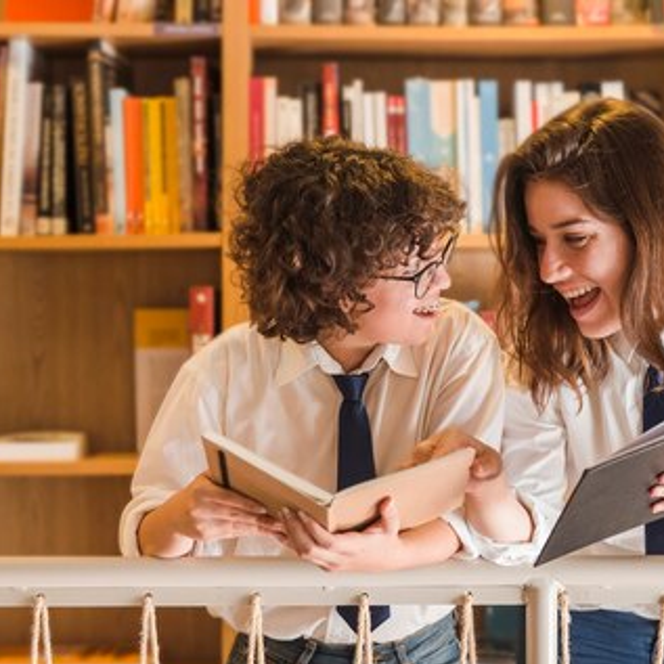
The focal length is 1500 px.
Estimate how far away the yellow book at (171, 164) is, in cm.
274.0
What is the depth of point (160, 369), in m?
2.877
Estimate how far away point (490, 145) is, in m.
2.740
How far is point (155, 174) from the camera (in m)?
2.740
